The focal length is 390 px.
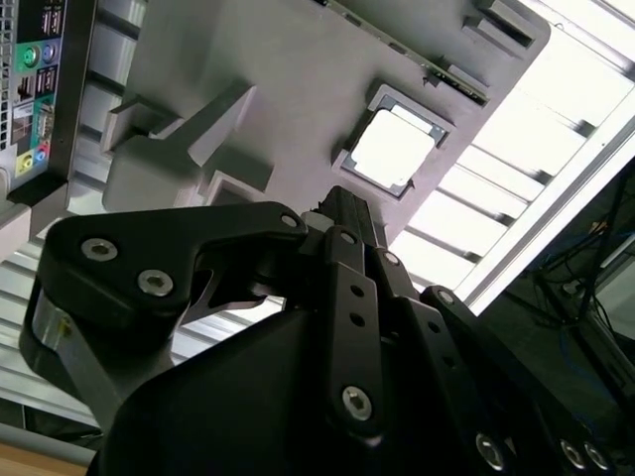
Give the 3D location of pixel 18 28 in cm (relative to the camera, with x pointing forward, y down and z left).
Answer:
(19.7, -10.4, 15.0)

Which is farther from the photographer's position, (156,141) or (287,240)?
(156,141)

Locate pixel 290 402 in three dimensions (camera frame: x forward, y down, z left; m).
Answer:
(0.068, 0.029, 0.005)

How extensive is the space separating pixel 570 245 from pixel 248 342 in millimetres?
1368

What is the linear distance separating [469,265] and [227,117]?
0.741ft

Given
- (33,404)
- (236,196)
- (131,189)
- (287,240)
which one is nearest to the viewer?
(287,240)

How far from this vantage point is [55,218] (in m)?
0.287

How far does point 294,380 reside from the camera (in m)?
0.073

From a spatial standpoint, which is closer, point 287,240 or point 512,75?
point 287,240

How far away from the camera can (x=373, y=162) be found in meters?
0.258

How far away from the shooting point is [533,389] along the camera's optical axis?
9.4 centimetres

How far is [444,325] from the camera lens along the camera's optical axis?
0.327 feet

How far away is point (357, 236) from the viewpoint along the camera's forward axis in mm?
128

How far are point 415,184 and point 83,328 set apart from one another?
0.799 feet

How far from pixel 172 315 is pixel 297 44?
21.1 cm

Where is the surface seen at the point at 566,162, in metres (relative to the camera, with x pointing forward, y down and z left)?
(0.274, -0.051, -0.176)

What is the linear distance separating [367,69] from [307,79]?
0.125ft

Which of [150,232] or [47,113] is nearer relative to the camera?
[150,232]

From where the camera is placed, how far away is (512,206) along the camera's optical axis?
29.4cm

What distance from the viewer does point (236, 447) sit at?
0.057 meters

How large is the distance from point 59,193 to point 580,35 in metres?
0.356

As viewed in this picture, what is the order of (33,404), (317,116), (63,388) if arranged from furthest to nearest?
(33,404) > (317,116) > (63,388)

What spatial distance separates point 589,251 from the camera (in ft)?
3.795
